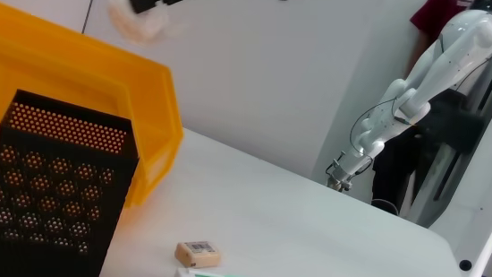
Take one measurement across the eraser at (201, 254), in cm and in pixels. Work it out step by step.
Physical size: about 3.6 cm
Endpoints: (174, 254), (219, 254)
Size in the image = 219 - 174 = 45 px
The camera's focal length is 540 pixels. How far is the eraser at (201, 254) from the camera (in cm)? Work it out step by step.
Depth = focal length * physical size / size in the image = 540 * 3.6 / 45 = 43.2 cm
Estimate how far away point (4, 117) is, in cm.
29.5
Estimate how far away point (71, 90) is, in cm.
40.0
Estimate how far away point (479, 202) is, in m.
1.847
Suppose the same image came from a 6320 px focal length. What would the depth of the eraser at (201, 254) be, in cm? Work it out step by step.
Depth = focal length * physical size / size in the image = 6320 * 3.6 / 45 = 505.6 cm
